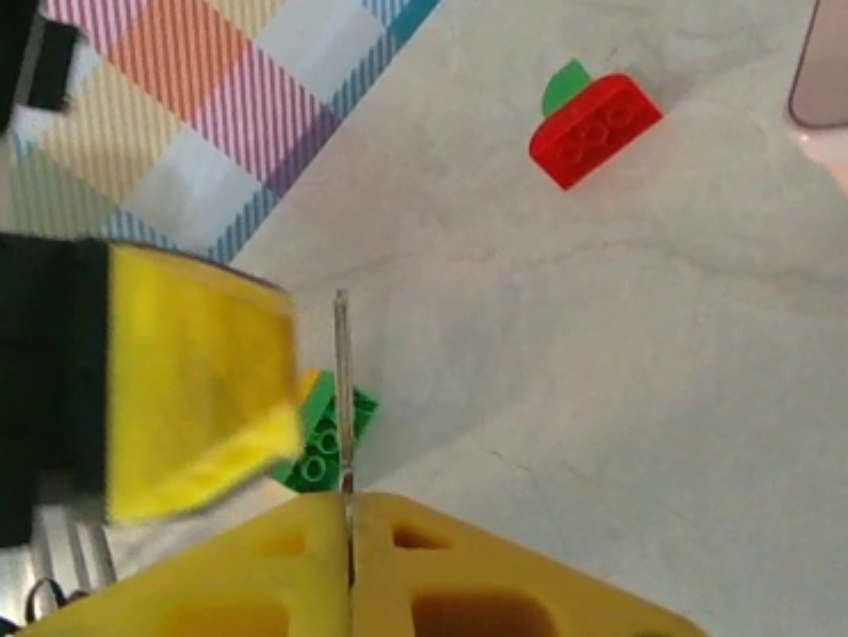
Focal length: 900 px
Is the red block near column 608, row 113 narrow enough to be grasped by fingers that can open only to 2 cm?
no
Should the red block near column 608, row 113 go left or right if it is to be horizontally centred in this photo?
left
